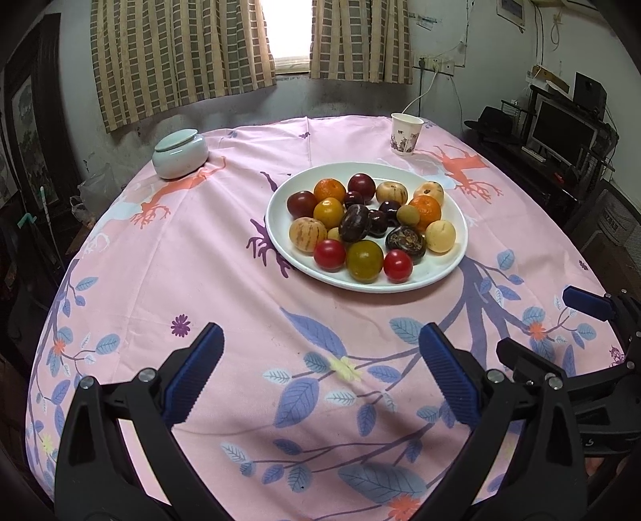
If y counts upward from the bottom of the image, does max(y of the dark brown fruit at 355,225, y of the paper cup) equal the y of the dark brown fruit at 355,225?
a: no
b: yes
a
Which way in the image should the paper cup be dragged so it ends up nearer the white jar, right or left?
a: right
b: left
b
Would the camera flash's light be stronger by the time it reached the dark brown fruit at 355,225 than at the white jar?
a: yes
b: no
a
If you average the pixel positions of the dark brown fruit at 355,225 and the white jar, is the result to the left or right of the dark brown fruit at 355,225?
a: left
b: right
a
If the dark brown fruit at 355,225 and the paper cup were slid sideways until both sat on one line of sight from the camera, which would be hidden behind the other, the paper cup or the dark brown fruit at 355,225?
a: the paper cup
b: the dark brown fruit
a
